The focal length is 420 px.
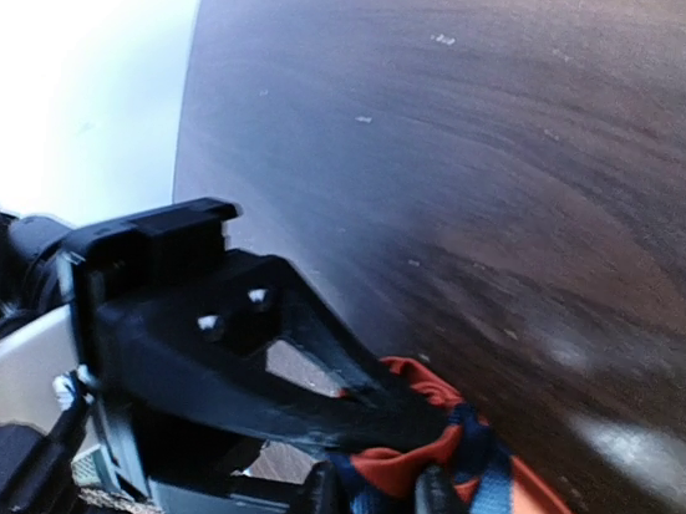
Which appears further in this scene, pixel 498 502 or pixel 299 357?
pixel 299 357

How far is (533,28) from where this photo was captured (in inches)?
3.42

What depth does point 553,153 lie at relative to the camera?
0.087 metres

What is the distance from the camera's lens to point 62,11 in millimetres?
440

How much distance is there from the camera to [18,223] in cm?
15.9

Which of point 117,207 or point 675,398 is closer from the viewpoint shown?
point 675,398

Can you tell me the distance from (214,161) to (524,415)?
330mm

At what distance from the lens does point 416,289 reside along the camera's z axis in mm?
132

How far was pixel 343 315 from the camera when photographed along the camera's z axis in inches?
6.76

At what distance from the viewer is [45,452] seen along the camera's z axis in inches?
3.36

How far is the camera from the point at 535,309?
0.305ft

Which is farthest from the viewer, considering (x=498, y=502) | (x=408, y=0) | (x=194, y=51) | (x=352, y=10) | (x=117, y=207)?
(x=117, y=207)

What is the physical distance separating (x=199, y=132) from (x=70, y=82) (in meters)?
0.286

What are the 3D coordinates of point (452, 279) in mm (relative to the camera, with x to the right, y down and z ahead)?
(31, 6, 118)

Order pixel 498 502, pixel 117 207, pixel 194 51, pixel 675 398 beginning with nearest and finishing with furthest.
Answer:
1. pixel 675 398
2. pixel 498 502
3. pixel 194 51
4. pixel 117 207

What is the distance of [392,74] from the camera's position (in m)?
0.137

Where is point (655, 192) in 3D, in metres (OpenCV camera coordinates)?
(0.061, -0.013, 0.066)

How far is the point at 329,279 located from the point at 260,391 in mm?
94

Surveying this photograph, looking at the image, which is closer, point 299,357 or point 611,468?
point 611,468

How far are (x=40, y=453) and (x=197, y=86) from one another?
17.62 inches

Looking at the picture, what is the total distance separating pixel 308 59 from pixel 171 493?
0.192 meters

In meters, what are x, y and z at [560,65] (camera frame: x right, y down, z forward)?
(0.050, -0.045, 0.082)
